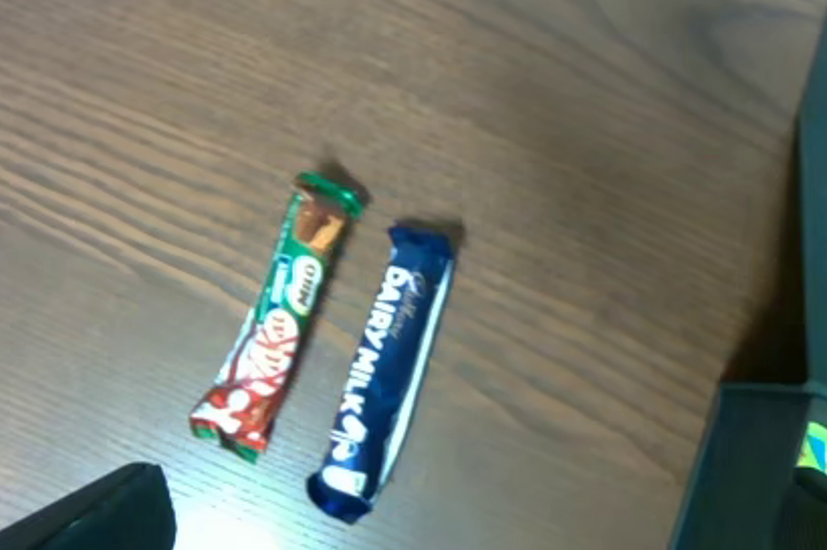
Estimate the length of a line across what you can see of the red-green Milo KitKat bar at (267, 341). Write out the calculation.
Physical span: about 13.7 cm
Endpoints: (222, 444), (337, 184)
Span in the image = sqrt((337 - 222)^2 + (444 - 184)^2) = 284 px
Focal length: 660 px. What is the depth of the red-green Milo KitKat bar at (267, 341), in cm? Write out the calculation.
Depth = focal length * physical span / span in the image = 660 * 13.7 / 284 = 31.8 cm
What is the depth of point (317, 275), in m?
0.317
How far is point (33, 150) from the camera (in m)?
0.340
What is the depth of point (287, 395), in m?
0.332
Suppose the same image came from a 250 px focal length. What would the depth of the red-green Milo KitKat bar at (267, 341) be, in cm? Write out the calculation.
Depth = focal length * physical span / span in the image = 250 * 13.7 / 284 = 12.1 cm
